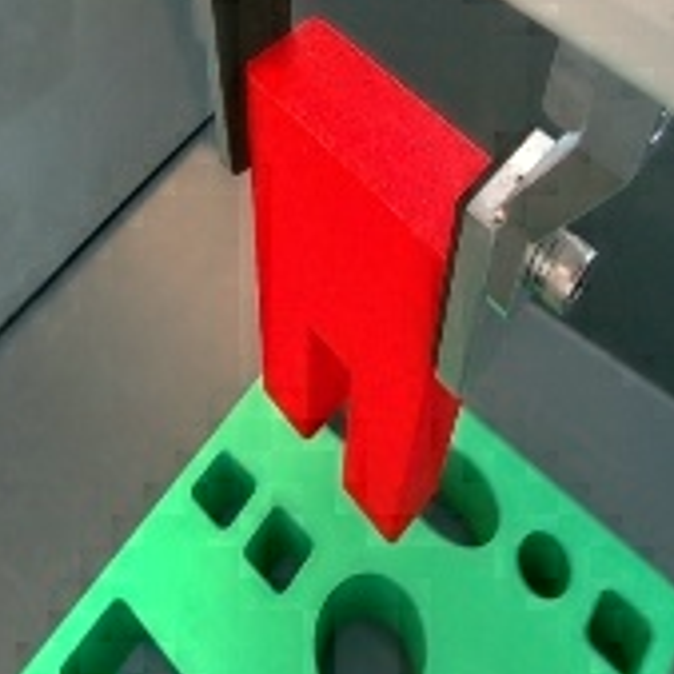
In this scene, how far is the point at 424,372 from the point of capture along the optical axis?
0.142 meters

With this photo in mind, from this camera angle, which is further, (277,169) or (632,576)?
(632,576)

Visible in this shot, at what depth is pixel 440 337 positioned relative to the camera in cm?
13.3

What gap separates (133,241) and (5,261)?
3.47 inches

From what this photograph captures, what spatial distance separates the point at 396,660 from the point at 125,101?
0.371 m

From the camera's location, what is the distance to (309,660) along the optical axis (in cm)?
28.4

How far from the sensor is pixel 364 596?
0.319m

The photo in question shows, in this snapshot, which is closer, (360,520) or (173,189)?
(360,520)

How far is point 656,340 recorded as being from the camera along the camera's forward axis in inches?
15.67

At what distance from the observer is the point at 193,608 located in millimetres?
295

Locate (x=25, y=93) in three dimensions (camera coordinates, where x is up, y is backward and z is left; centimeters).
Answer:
(13.3, -44.9, 22.7)

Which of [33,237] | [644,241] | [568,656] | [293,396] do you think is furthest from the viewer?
[33,237]

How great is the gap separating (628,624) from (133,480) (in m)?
0.281

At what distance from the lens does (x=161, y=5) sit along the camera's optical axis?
514mm

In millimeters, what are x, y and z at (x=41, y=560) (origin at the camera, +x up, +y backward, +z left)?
(-98, -356, 172)

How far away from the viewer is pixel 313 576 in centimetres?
30.2

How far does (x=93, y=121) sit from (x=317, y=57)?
0.382 m

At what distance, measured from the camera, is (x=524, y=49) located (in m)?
0.383

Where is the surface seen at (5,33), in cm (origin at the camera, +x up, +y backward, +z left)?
(16.5, -44.5, 24.0)

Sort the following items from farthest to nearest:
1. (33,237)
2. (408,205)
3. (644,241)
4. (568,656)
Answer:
(33,237) > (644,241) > (568,656) > (408,205)

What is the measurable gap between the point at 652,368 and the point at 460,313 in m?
0.340

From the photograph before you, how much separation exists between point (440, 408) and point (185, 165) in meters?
0.395

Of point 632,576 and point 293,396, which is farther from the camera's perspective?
point 632,576
